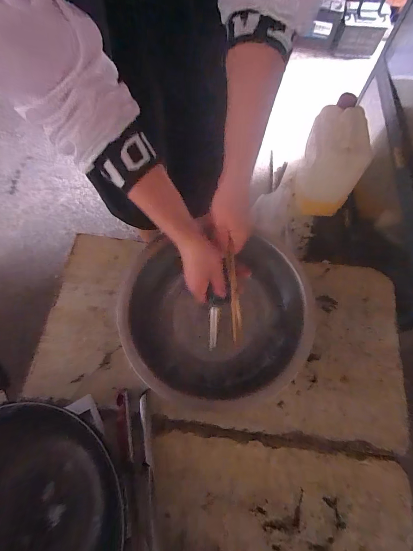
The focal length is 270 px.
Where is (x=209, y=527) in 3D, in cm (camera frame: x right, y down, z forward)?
(0.4, 39.7, 43.1)

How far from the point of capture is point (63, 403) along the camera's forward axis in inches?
18.85

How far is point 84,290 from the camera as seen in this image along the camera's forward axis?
22.30 inches

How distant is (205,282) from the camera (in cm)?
41.9

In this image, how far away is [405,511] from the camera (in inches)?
17.04

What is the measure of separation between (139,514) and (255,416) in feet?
0.74

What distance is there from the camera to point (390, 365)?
1.651 feet

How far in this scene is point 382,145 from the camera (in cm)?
94.3

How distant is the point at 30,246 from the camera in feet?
3.82

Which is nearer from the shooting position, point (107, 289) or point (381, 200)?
point (107, 289)

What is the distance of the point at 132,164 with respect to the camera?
0.34 m

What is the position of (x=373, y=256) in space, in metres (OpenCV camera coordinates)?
(0.567, -0.066, 0.931)

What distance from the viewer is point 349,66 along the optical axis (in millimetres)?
1580

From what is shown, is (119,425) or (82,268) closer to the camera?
(119,425)

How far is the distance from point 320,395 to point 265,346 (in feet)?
0.42

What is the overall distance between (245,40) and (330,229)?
0.93 m

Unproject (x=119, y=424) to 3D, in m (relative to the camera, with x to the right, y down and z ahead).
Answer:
(-0.146, 0.249, 0.459)

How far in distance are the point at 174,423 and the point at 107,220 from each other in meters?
0.96

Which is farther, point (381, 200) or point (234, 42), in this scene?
point (381, 200)

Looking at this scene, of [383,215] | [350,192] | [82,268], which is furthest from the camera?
[350,192]

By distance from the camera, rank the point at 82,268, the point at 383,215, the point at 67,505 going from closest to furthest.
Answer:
the point at 67,505, the point at 82,268, the point at 383,215

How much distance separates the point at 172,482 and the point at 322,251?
97.3 centimetres

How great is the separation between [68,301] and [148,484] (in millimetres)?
357
